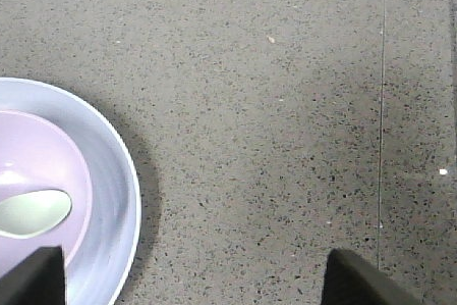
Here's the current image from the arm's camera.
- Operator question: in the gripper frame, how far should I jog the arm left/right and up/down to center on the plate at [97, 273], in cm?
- Left: 6.3 centimetres, down: 11.5 centimetres.
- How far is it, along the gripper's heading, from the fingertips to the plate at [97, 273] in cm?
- 17.6 centimetres.
